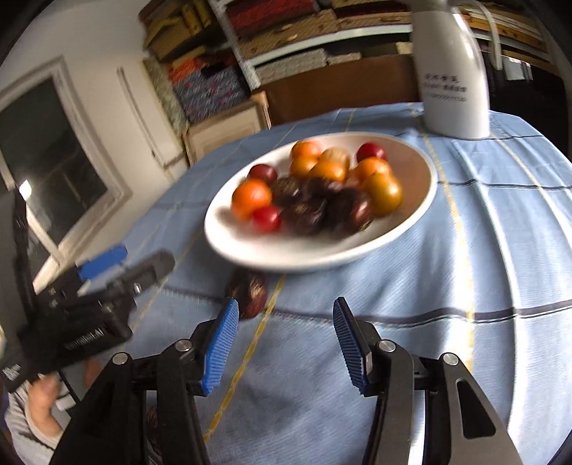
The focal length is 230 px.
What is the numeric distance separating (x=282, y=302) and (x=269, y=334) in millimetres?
29

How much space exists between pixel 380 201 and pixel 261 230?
4.51 inches

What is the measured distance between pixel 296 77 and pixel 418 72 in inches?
35.84

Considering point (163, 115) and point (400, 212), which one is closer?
point (400, 212)

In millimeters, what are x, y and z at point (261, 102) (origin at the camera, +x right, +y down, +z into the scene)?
(-133, -711, 1085)

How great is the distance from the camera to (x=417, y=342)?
11.0cm

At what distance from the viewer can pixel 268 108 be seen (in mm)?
1132

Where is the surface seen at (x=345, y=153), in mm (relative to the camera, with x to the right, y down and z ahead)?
(73, -99, 262)

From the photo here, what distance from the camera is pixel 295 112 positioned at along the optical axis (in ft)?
3.65

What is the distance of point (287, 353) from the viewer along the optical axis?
14.0 centimetres

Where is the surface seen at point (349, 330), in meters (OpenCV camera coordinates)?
(0.027, 0.041, 0.086)

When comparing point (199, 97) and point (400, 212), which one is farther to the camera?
point (199, 97)

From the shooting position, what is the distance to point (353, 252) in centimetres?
13.8

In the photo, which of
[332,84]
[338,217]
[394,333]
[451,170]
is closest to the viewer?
[394,333]

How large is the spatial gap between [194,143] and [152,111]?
1.307 ft

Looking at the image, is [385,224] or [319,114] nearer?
[385,224]

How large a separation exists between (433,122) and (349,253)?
354mm

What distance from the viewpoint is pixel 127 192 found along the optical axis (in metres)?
1.12

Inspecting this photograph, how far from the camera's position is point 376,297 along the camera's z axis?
14.8 cm

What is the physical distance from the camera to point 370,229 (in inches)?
7.33

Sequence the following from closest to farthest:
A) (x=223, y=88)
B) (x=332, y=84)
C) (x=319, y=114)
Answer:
(x=332, y=84)
(x=319, y=114)
(x=223, y=88)

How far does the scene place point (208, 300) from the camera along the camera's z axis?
7.98 inches

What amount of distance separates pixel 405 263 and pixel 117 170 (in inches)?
56.76
